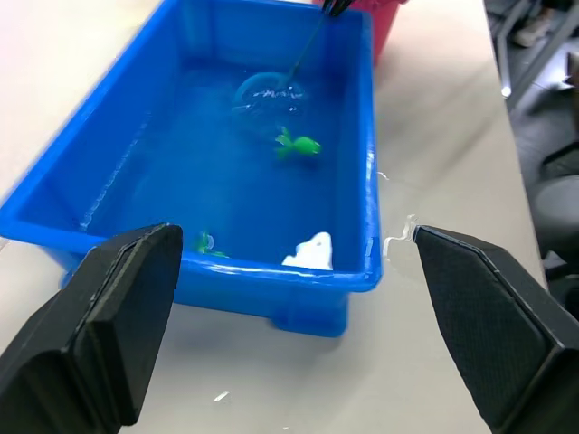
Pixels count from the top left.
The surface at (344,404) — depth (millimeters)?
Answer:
approx. 200 mm
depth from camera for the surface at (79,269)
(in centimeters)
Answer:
approx. 6.7 cm
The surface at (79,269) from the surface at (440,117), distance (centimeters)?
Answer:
approx. 38.5 cm
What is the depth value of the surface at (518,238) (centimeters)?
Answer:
approx. 28.7 cm
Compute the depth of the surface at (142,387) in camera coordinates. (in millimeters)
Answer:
approx. 69 mm
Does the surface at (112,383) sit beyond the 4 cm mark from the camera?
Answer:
yes
